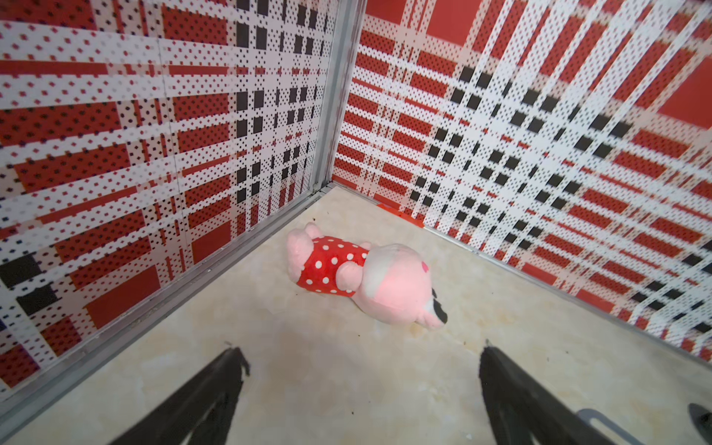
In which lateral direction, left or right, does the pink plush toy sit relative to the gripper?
Right.
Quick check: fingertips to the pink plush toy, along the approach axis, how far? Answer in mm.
162 mm.
